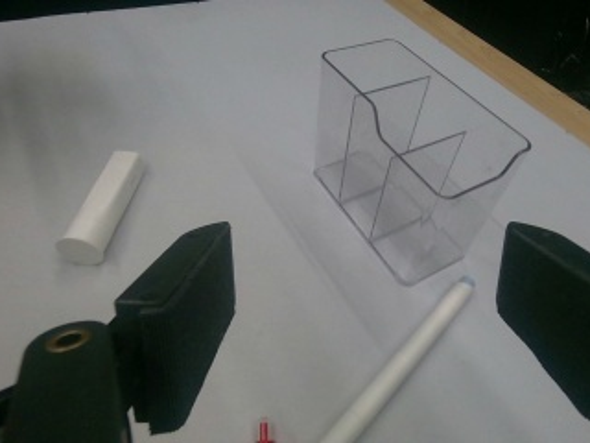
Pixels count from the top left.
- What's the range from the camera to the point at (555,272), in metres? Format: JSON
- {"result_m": 0.074}
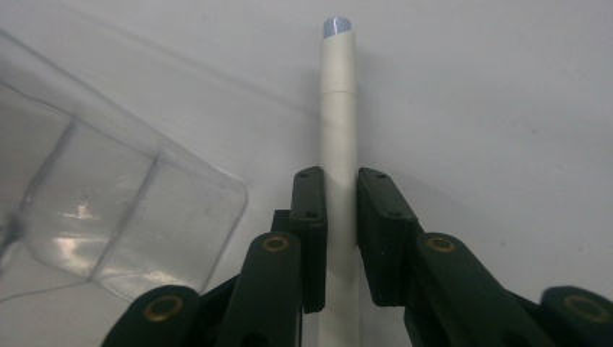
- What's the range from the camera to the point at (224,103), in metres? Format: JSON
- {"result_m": 0.137}
